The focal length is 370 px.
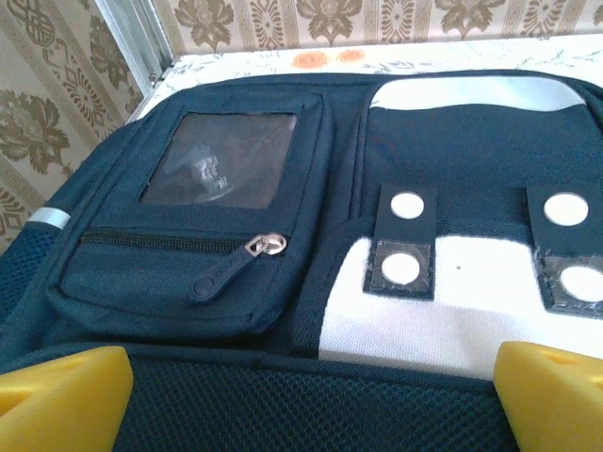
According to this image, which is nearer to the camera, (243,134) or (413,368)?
(413,368)

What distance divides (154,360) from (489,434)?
0.11 metres

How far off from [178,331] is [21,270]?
0.11 meters

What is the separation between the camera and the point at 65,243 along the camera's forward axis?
7.33 inches

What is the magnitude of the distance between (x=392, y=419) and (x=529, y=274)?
2.83 inches

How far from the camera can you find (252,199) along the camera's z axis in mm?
184

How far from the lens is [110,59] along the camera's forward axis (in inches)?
15.51

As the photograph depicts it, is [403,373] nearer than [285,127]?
Yes

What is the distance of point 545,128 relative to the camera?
0.575ft

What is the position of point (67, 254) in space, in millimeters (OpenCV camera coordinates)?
(-115, 14, 177)

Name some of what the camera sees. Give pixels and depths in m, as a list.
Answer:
- student bag [471, 141]: 0.177 m

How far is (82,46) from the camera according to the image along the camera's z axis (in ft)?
1.17

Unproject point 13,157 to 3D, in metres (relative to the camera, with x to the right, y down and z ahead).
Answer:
(-0.235, -0.056, 0.294)

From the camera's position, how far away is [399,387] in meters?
0.11

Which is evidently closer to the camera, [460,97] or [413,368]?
[413,368]

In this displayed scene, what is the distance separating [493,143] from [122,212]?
188 mm

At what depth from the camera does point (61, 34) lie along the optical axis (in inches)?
13.12

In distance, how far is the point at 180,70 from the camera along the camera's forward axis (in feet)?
1.26
